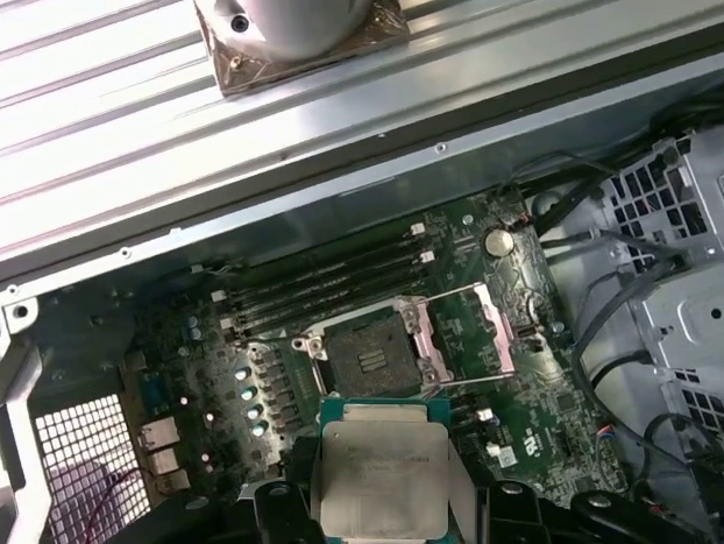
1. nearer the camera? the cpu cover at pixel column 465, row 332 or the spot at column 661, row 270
The spot at column 661, row 270.
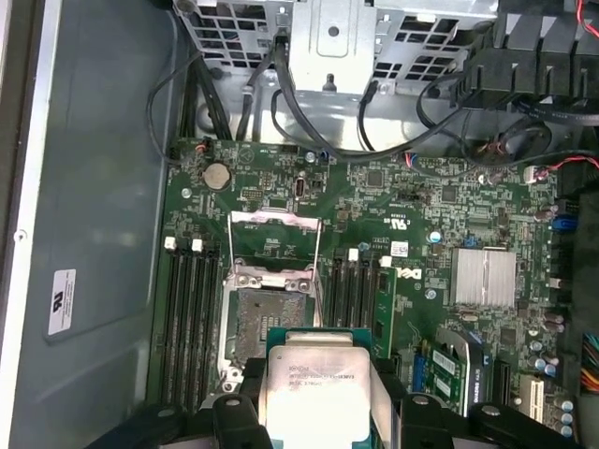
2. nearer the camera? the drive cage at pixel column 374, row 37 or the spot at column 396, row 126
The drive cage at pixel column 374, row 37.
